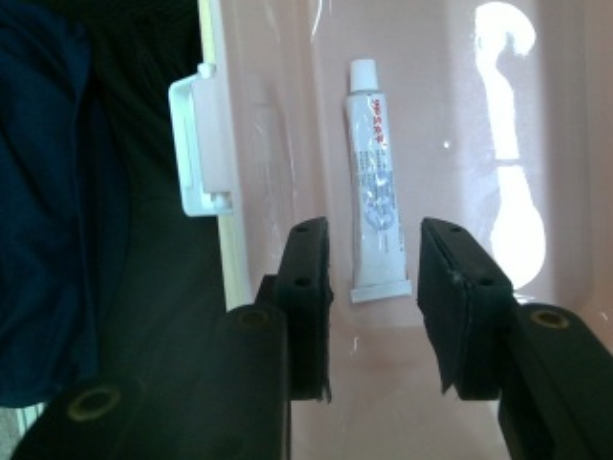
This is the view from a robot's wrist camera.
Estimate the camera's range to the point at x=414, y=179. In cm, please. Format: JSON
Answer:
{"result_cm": 22.9}
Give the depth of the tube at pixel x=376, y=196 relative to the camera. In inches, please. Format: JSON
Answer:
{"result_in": 8.9}
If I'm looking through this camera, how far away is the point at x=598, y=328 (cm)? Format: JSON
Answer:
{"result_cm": 21.7}
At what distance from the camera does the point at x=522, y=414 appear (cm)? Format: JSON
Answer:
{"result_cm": 6.2}
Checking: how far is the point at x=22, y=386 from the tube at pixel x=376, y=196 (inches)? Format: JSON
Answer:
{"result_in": 12.8}
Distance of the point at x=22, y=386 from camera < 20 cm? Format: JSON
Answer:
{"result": false}
